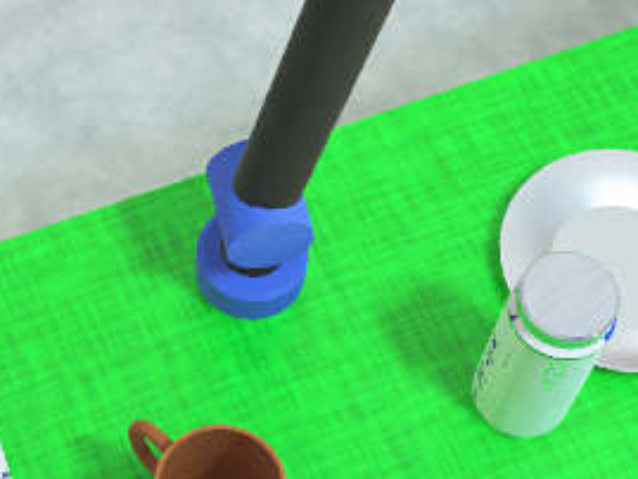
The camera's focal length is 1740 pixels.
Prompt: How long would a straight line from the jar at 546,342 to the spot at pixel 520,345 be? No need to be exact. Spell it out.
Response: Two centimetres

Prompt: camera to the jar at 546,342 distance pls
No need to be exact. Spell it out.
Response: One hundred five centimetres

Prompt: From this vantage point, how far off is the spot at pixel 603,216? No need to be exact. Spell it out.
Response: One hundred twenty-five centimetres

